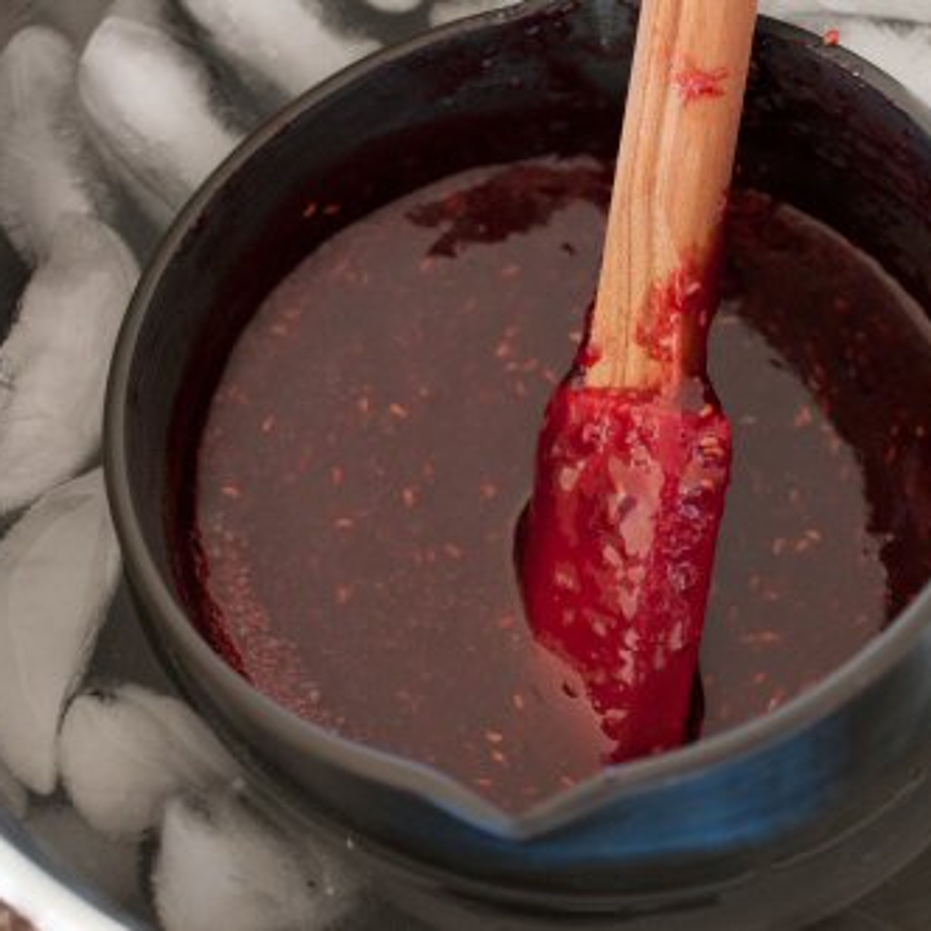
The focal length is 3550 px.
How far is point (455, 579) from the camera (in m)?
0.615
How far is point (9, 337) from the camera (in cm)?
64.6
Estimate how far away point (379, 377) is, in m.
0.636
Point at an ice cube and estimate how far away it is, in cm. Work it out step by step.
Position in the image: (40, 623)
Edge pixels: (9, 769), (74, 480)
Size in the image = √((74 - 9)² + (769 - 480)²) = 296 px
Actual size ≈ 5.2 cm
Depth = focal length · actual size / size in the image = 3550 · 5.2 / 296 = 62.4 cm
